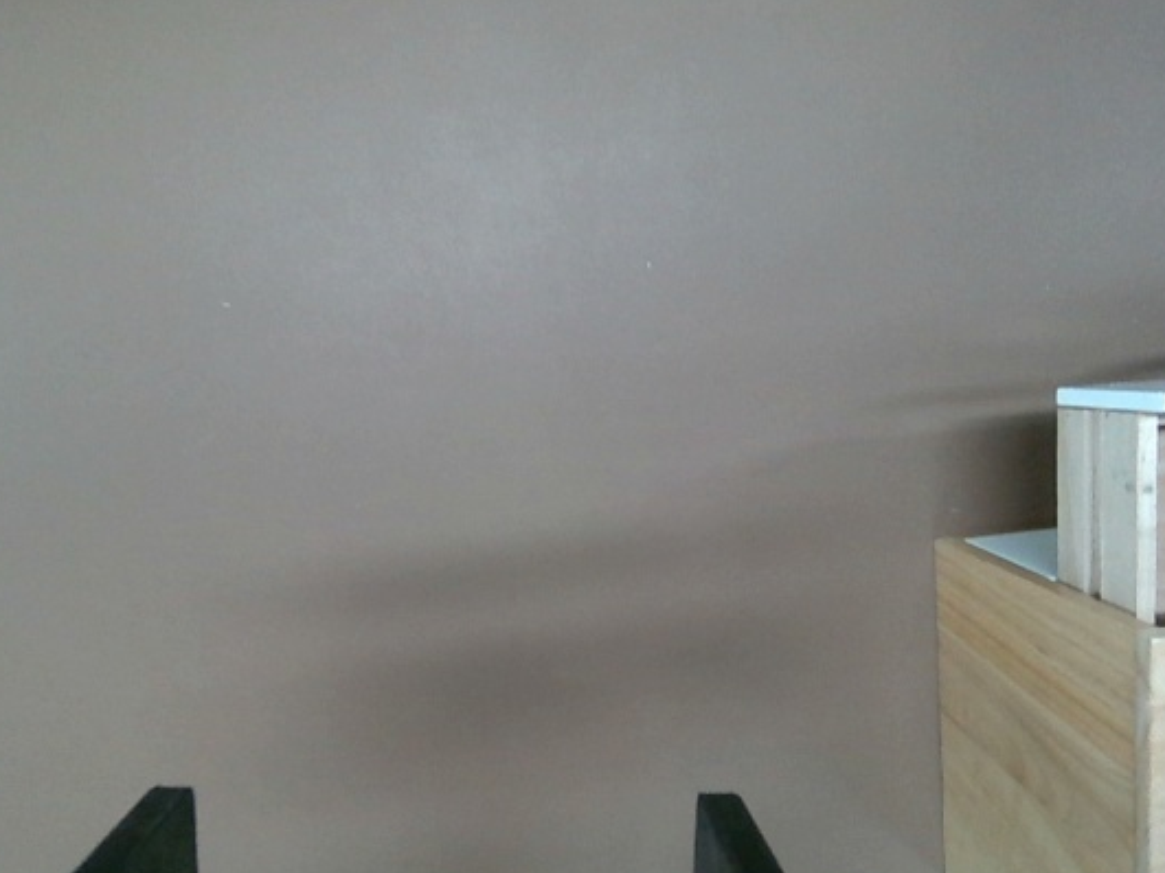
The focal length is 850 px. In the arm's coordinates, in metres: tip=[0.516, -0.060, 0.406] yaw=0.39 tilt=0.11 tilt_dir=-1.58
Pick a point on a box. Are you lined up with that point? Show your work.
Box: pixel (1067, 764)
Spot straight below the gripper: (512, 465)
Error right in the picture: about 0.299 m
Error up in the picture: about -0.146 m
Picture right, in the arm's axes = (cos(yaw), sin(yaw)) = (cos(0.39), sin(0.39)) = (0.925, 0.380)
Picture up, in the arm's axes = (-sin(yaw), cos(yaw)) = (-0.380, 0.925)
Move = error right * picture right + error up * picture up = 0.299 * (0.925, 0.380) + (-0.146) * (-0.380, 0.925) = (0.332, -0.021) m
Goal = tip + move = (0.516, -0.060) + (0.332, -0.021) = (0.848, -0.081) m
Length of the move = sqrt(0.332^2 + (-0.021)^2) = 0.333 m
Lined up (within 0.02 m)? 0.333 >= 0.02, so no
